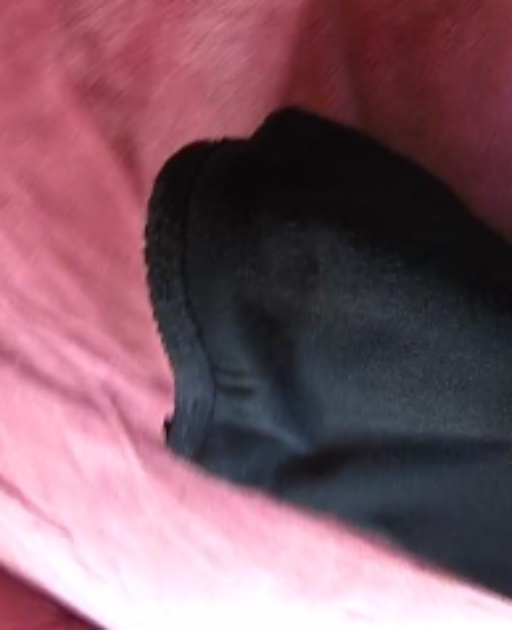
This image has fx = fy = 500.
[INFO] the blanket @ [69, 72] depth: 14cm
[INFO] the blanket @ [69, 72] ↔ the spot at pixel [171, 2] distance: 4cm
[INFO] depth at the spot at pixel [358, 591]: 25cm
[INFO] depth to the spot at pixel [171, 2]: 11cm
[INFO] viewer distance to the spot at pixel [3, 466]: 37cm
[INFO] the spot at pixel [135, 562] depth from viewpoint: 37cm
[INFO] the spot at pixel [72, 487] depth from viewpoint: 32cm
